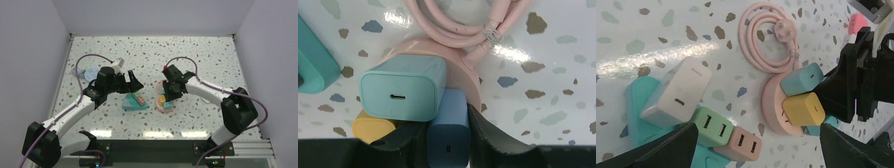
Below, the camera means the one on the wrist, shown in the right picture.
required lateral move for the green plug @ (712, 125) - Left
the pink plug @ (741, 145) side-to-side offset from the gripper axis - Left: 0.8 inches
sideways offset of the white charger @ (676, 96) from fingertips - Left: 2.6 inches
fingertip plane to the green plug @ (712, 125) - 1.1 inches
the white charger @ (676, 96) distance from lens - 6.6 inches
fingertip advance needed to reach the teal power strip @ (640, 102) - 1.7 inches
